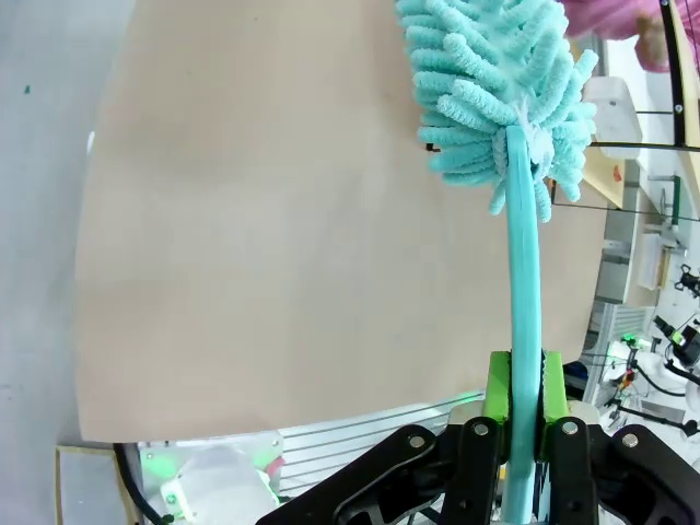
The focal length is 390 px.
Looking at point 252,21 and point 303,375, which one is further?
point 303,375

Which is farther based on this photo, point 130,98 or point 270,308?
point 270,308

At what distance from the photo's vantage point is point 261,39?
1.234 feet

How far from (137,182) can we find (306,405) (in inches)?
13.95

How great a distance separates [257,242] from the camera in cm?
42.2

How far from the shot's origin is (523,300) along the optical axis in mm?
126

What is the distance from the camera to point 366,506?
9.0 centimetres

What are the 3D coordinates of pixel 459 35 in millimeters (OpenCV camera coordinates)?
(40, -96, 130)

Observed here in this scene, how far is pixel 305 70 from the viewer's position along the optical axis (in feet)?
1.407

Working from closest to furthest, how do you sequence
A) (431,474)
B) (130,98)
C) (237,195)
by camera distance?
(431,474) < (130,98) < (237,195)

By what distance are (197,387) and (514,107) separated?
0.386 meters

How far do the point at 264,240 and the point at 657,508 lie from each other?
1.366 feet

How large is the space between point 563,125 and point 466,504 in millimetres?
153

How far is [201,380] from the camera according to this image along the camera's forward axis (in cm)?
39.0

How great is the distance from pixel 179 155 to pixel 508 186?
1.028ft

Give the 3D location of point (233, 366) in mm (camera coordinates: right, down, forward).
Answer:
(-139, 94, 420)

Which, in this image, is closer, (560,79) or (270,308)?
(560,79)

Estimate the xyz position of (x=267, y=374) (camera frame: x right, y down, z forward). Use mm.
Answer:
(-109, 111, 459)

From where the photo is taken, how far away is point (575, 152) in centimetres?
15.4

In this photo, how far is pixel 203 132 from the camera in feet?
1.154

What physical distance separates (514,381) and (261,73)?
40.5 cm

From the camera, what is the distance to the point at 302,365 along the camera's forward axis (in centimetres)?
50.1

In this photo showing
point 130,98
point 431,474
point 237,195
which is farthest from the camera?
point 237,195
